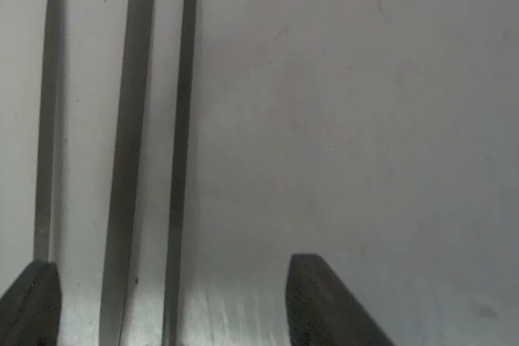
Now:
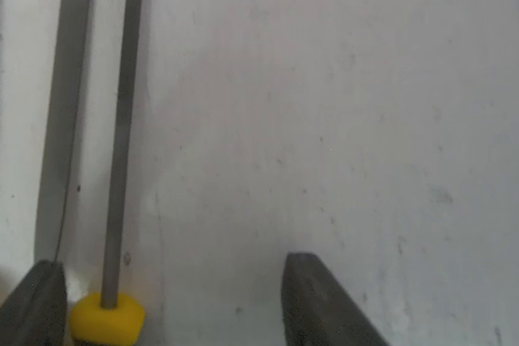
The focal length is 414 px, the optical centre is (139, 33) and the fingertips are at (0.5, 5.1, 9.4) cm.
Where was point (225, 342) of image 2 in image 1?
out of view
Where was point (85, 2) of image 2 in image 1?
[139, 114]
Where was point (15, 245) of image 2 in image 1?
[81, 328]
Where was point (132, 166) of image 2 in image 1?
[184, 263]
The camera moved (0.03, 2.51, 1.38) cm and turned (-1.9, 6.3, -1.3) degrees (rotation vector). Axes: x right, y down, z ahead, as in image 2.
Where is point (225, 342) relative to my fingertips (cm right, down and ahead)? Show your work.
Same point in image 1: out of view, so can't triangulate
Depth ≈ 9.9 cm
Right of the camera ≈ 2.0 cm
Down from the camera ≈ 6.9 cm
Offset = (right, down, depth) - fingertips = (2.0, 6.9, 9.9) - (0.5, 5.1, 9.4) = (1.5, 1.8, 0.5) cm
Would closing now pinch that exact spot? no
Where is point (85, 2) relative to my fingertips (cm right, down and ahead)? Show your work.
Same point in image 1: (139, 114)
Lens distortion: small, but non-square pixels can throw off triangulation
Depth ≈ 10.6 cm
Right of the camera = (x - centre x) · depth / focal length = (85 - 139) · 10.6 / 414 = -1.4 cm
Down from the camera = (y - centre y) · depth / focal length = (2 - 33) · 10.6 / 414 = -0.8 cm
Offset = (right, down, depth) - fingertips = (-1.4, -0.8, 10.6) - (0.5, 5.1, 9.4) = (-1.9, -5.9, 1.2) cm
Would closing now pinch that exact spot? no
